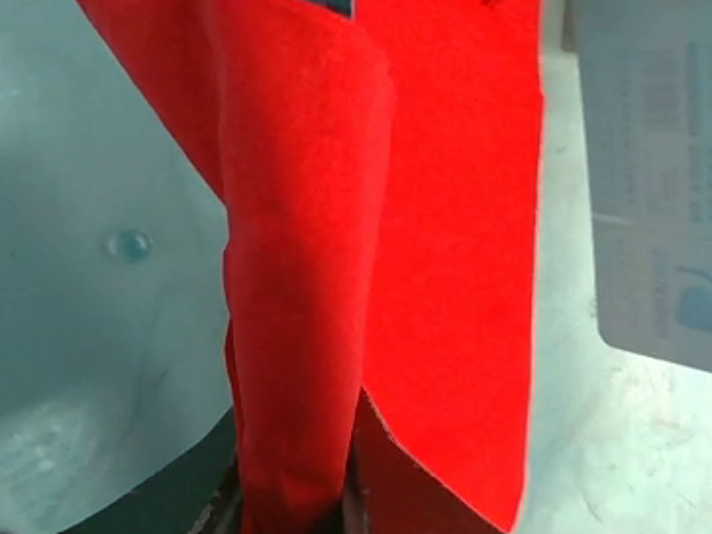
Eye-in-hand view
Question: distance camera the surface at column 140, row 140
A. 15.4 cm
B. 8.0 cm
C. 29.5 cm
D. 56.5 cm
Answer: A. 15.4 cm

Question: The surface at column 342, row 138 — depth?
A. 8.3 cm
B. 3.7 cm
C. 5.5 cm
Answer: A. 8.3 cm

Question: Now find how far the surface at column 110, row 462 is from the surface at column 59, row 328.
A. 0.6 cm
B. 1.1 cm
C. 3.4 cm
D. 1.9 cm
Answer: C. 3.4 cm

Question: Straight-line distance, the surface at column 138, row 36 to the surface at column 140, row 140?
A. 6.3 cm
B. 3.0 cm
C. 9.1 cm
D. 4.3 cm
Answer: A. 6.3 cm

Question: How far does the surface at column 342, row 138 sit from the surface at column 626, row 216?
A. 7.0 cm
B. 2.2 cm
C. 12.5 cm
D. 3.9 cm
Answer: C. 12.5 cm

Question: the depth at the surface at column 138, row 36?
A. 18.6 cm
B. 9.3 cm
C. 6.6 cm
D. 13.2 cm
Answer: B. 9.3 cm

